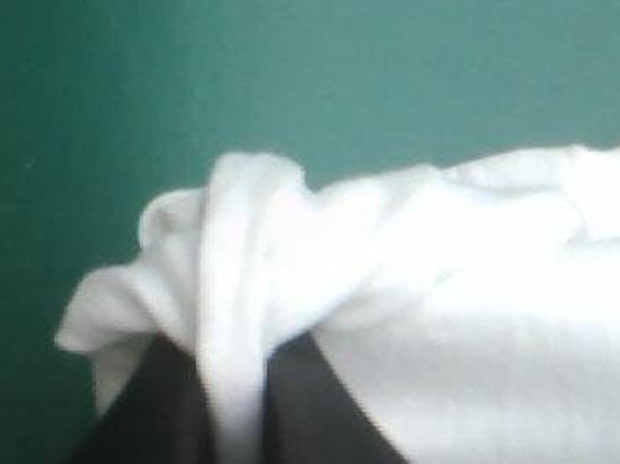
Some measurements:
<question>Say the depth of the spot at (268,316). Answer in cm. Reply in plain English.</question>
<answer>The spot at (268,316) is at a depth of 11.0 centimetres.</answer>
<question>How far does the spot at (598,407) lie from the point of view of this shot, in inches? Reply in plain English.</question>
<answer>From where the picture was taken, the spot at (598,407) is about 7.1 inches away.</answer>
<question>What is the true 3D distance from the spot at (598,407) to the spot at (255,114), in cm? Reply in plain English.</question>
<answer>distance from the spot at (598,407) to the spot at (255,114) is roughly 9.8 centimetres</answer>
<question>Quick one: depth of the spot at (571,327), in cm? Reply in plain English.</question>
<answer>The spot at (571,327) has a depth from the camera of 17.6 centimetres.</answer>
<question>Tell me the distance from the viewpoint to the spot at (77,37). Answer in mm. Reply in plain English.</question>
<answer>The camera is separated from the spot at (77,37) by 209 millimetres.</answer>
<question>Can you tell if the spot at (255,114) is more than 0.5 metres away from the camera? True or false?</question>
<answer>False</answer>
